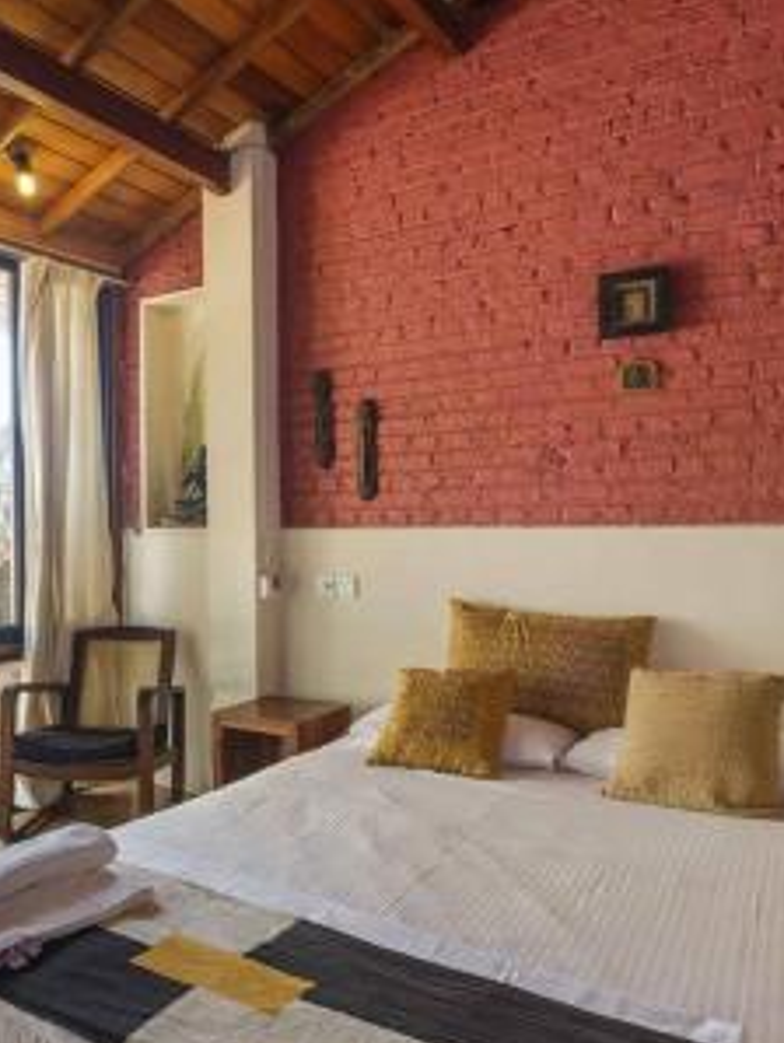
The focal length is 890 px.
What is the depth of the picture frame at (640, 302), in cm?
320.9
